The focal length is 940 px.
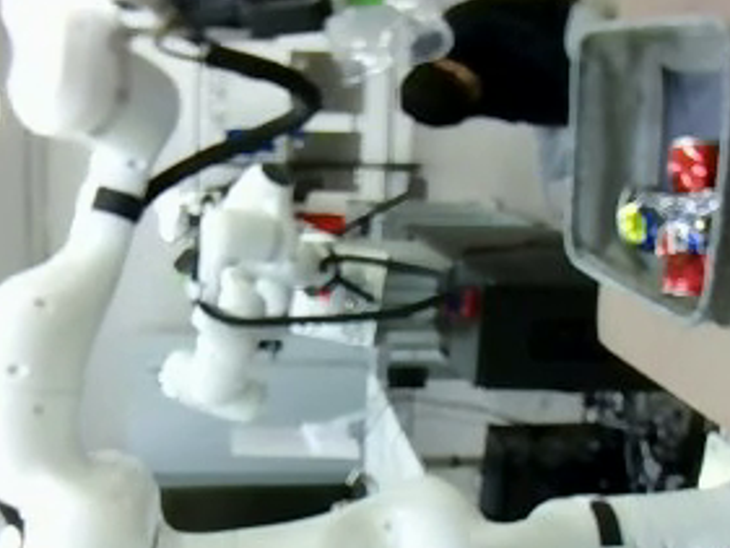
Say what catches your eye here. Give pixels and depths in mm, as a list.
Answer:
- cans (689, 164): 715 mm

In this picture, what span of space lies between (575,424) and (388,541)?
2233 millimetres

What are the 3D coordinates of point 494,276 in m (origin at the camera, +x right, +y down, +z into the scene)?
(0.264, 0.004, 1.944)

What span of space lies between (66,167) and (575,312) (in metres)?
4.403

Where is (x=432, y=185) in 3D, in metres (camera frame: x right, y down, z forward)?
(0.405, -0.537, 5.774)

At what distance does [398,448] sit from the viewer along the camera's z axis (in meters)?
2.536

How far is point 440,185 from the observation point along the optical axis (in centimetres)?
558.5

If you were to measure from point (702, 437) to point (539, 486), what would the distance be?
694 millimetres

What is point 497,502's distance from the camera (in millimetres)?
2917

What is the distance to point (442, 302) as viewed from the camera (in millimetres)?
2115

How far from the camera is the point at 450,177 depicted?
17.732 feet

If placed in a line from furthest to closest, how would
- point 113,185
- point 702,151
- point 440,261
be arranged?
point 440,261 → point 113,185 → point 702,151

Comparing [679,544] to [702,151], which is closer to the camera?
[702,151]

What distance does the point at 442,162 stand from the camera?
560.6 centimetres

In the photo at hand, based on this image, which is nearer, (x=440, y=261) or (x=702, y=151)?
(x=702, y=151)

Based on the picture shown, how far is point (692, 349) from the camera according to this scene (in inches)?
31.81

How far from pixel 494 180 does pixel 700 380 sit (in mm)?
3808

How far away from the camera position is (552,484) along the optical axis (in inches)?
116.23
